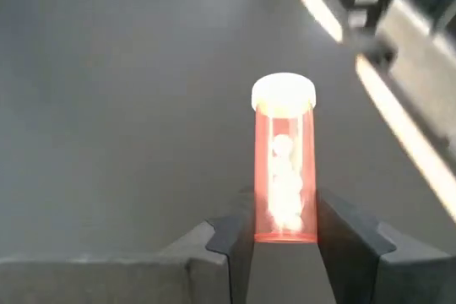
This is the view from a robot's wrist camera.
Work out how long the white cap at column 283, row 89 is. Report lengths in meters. 0.025m.
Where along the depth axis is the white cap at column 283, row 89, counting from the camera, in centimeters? 10.6cm.
